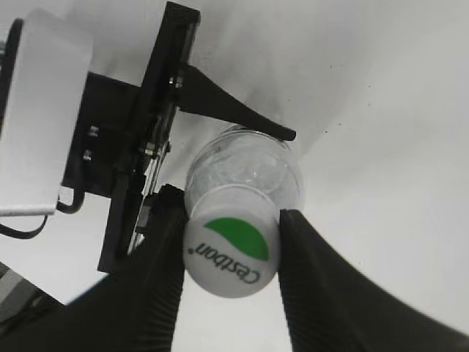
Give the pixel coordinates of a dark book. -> No dark book in this image
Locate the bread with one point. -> Not visible
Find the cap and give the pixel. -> (231, 250)
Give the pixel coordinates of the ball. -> Ball not visible
